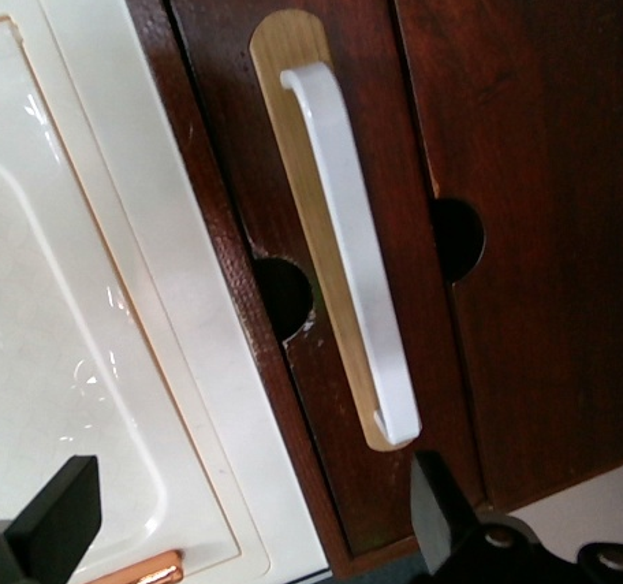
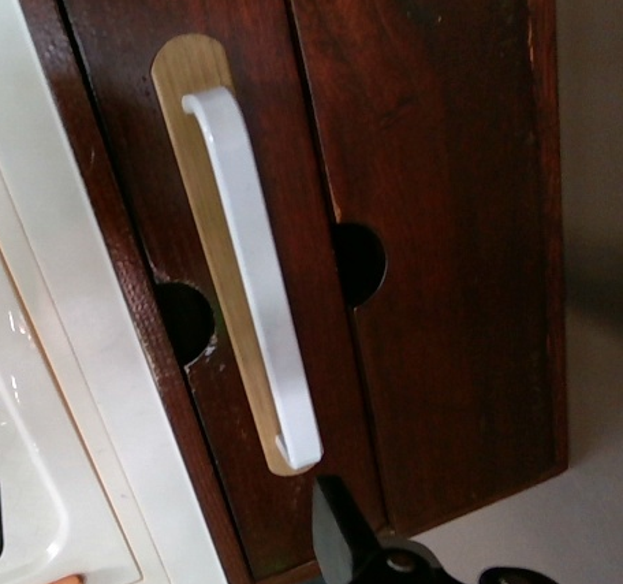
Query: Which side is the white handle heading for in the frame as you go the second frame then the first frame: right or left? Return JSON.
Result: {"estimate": "right"}
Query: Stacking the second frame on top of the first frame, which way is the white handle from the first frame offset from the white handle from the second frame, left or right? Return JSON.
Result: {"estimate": "right"}
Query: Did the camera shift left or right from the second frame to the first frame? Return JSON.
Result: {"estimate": "left"}
